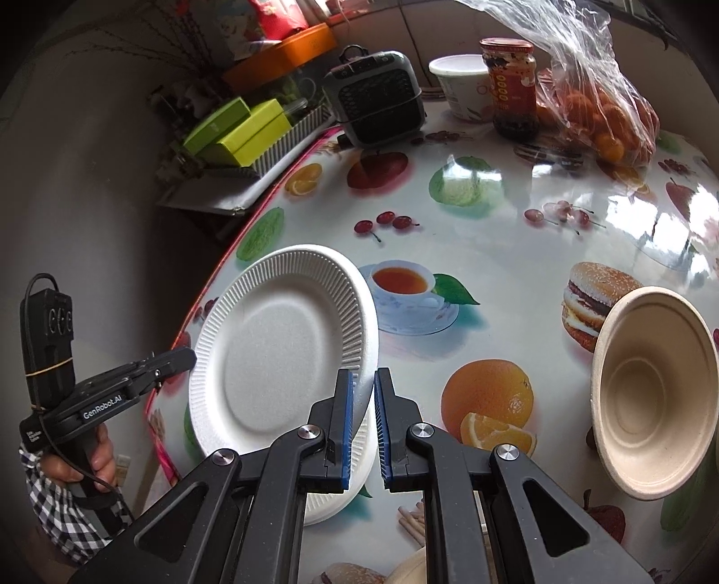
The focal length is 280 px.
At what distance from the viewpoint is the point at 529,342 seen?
16.9 cm

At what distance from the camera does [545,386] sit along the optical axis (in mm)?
151

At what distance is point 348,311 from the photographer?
152 millimetres

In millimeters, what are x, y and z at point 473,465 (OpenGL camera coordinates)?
(33, -46, -65)

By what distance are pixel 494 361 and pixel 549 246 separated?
0.114 meters

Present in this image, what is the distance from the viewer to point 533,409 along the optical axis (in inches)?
5.82

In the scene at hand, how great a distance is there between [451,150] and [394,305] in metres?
0.224

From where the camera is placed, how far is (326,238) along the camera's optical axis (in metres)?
0.297

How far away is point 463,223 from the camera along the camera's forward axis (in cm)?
23.7

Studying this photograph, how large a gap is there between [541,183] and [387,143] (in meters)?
0.224

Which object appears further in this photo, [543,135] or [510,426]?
[543,135]

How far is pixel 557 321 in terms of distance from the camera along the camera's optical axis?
0.544 ft

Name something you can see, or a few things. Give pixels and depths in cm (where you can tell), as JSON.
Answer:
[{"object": "jar", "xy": [512, 85]}, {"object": "white tub", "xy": [463, 85], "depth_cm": 26.0}, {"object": "bowl", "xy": [652, 413]}]

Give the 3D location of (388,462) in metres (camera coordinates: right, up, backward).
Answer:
(0.008, -0.045, -0.069)

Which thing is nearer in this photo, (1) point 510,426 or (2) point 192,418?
(1) point 510,426

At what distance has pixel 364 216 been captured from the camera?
0.291m

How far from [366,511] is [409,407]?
129 millimetres

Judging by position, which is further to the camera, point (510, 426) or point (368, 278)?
point (368, 278)
